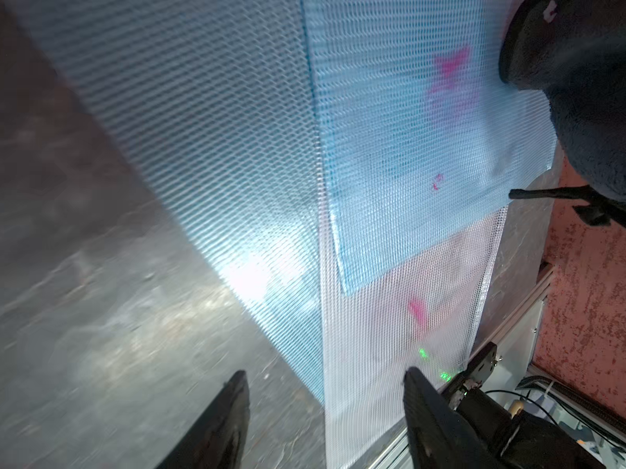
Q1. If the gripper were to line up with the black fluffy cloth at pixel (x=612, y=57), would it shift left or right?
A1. Right

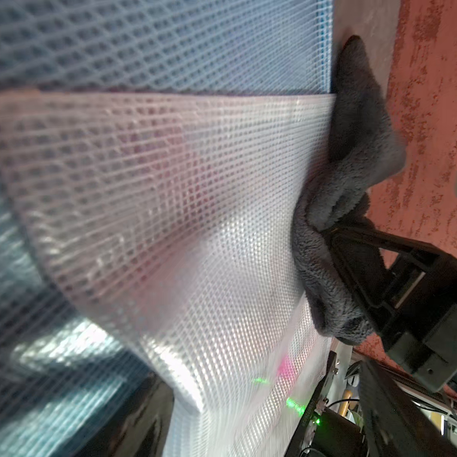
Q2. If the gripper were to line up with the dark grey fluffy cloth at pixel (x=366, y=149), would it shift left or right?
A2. Right

